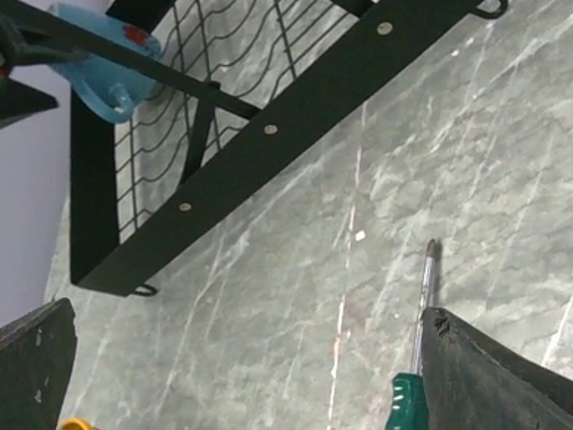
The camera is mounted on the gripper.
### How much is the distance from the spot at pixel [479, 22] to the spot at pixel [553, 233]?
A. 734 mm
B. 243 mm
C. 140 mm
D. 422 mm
C

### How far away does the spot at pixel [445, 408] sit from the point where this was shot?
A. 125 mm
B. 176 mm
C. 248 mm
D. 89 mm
A

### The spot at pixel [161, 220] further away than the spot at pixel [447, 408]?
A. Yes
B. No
A

